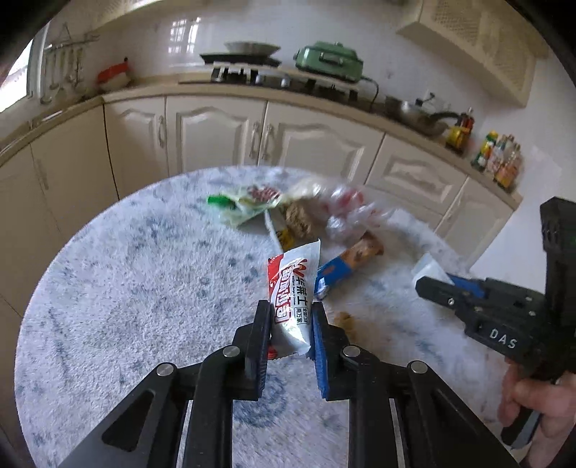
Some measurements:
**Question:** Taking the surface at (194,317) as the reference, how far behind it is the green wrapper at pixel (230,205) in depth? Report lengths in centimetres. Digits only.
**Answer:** 9.0

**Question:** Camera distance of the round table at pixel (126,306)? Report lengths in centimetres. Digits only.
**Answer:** 15.2

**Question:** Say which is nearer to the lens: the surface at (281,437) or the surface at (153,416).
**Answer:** surface at (153,416)

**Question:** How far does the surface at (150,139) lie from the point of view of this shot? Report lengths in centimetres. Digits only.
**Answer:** 79.6

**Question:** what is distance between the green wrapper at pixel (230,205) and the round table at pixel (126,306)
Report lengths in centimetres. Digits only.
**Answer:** 15.6

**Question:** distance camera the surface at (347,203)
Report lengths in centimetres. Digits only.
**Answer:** 25.8

